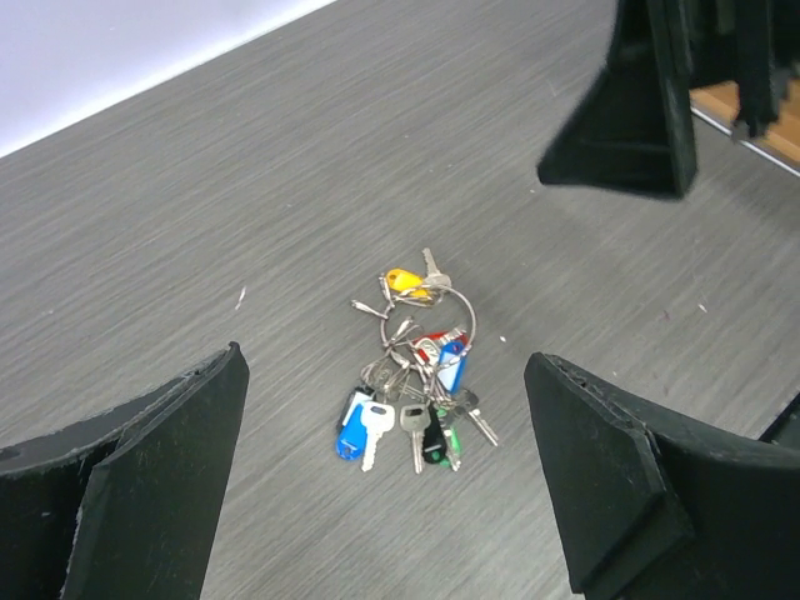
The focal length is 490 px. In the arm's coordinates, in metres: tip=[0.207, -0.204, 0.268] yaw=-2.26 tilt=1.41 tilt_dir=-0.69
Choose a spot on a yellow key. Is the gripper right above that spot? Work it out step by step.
Yellow key: at (401, 280)
Where the gripper would land: (399, 499)
Error right in the image ≈ 0.004 m
Error up in the image ≈ 0.189 m
Image right, in the arm's axes = (cos(yaw), sin(yaw)) = (cos(-2.26), sin(-2.26)) = (-0.636, -0.772)
Image up, in the arm's axes = (-sin(yaw), cos(yaw)) = (0.772, -0.636)
Move = error right × image right + error up × image up = 0.004 × (-0.636, -0.772) + 0.189 × (0.772, -0.636) = (0.143, -0.123) m
Goal = tip + move = (0.207, -0.204) + (0.143, -0.123) = (0.350, -0.327) m
Distance to move = √(0.143² + (-0.123)²) = 0.189 m
Lined up (within 0.02 m)? 0.189 ≥ 0.02, so no
